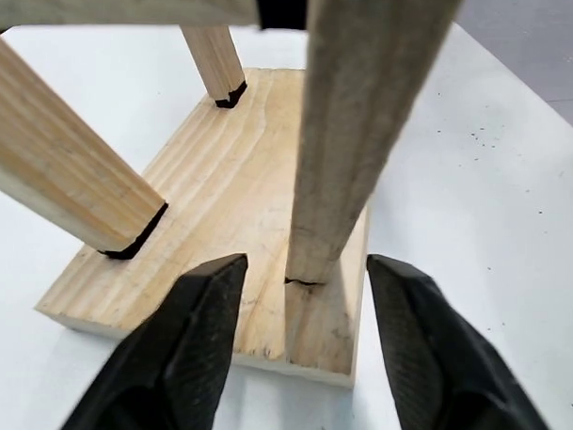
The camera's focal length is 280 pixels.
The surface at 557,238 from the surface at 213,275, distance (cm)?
Close to 18.4 centimetres.
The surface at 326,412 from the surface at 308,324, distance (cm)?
Close to 3.5 centimetres.
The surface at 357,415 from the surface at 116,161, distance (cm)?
Close to 15.8 centimetres.
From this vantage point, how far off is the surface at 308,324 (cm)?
It's roughly 10.9 centimetres from the lens.
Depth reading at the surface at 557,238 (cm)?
Around 14.9 centimetres.
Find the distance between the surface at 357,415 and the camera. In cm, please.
That's 10.3 centimetres.
